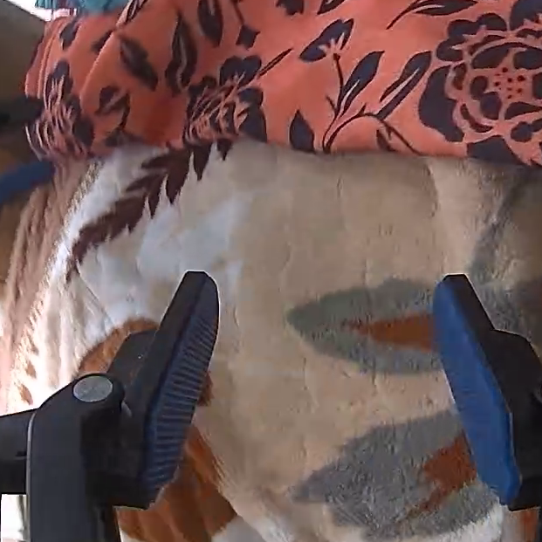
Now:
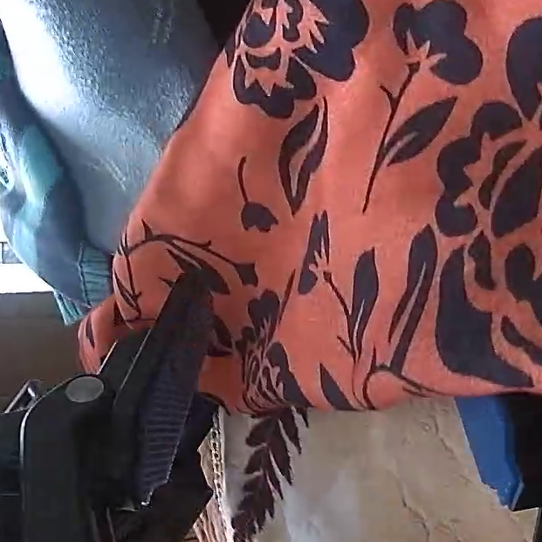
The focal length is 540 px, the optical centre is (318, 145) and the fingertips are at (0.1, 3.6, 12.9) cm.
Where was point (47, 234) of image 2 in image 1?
out of view
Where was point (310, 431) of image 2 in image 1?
[225, 164]
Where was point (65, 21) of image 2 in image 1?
out of view
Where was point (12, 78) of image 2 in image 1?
out of view
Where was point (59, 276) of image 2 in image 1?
out of view
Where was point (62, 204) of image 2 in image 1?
out of view
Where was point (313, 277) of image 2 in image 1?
[320, 53]
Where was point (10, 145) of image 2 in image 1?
out of view
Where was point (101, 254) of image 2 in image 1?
out of view
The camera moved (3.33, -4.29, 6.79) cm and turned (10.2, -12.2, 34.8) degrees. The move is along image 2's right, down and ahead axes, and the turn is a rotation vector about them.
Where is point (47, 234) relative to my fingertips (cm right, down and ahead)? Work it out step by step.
Same point in image 1: out of view, so can't triangulate
Depth ≈ 26.1 cm
Right of the camera ≈ -14.5 cm
Down from the camera ≈ 4.8 cm
Offset = (right, down, depth) - fingertips = (-14.5, 4.8, 26.1) - (0.1, 3.6, 12.9) = (-14.6, 1.2, 13.2) cm
Between the fingers? no
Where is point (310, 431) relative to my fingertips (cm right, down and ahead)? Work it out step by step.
Same point in image 1: (225, 164)
Lens distortion: too large to triangulate
Depth ≈ 17.1 cm
Right of the camera ≈ -0.3 cm
Down from the camera ≈ 10.1 cm
Offset = (right, down, depth) - fingertips = (-0.3, 10.1, 17.1) - (0.1, 3.6, 12.9) = (-0.4, 6.5, 4.2) cm
Between the fingers? no
